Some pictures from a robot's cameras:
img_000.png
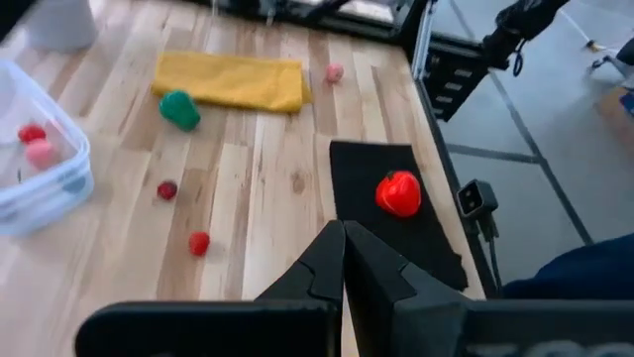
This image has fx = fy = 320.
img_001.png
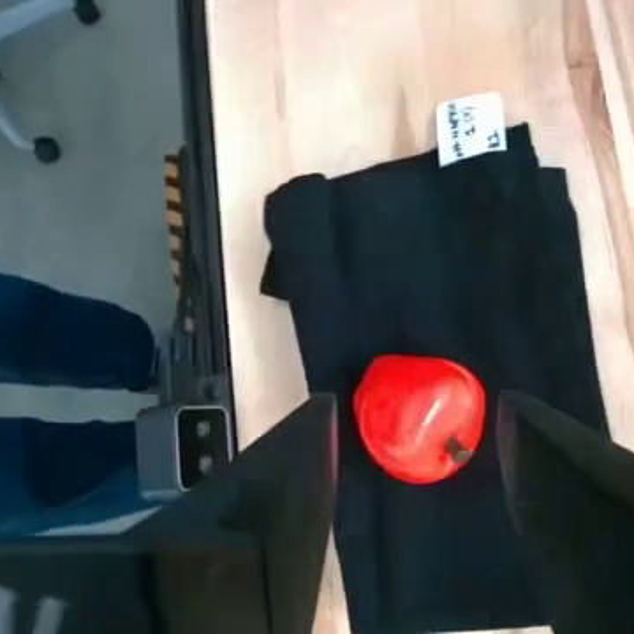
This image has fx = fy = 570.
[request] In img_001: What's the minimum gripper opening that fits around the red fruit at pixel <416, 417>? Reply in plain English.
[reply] A gripper closing on the red fruit at pixel <416, 417> needs an opening of about 5.9 centimeters.
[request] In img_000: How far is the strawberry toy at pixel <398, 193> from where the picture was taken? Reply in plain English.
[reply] The camera is separated from the strawberry toy at pixel <398, 193> by 42.5 centimeters.
